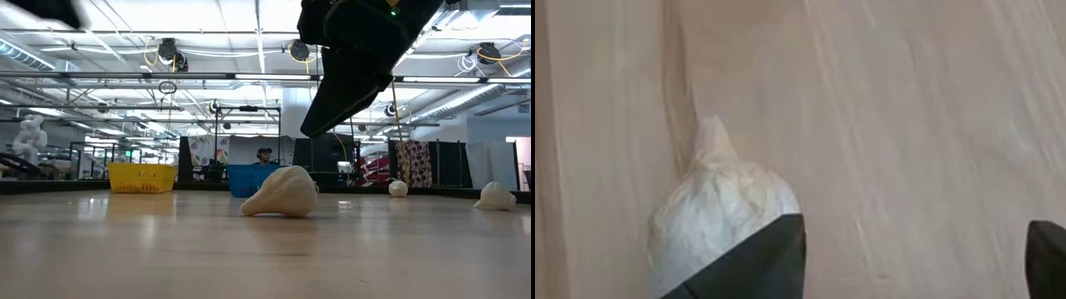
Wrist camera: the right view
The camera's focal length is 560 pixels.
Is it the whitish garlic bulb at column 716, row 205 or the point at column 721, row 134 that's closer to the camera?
The whitish garlic bulb at column 716, row 205
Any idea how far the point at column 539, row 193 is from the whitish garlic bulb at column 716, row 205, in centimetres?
Approx. 8.0 centimetres
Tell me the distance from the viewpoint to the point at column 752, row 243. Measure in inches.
Approx. 3.6 inches
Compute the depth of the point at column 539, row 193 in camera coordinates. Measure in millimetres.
Approx. 197 millimetres
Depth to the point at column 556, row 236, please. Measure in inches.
Approx. 7.6 inches
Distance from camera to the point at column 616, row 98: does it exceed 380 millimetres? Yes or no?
No
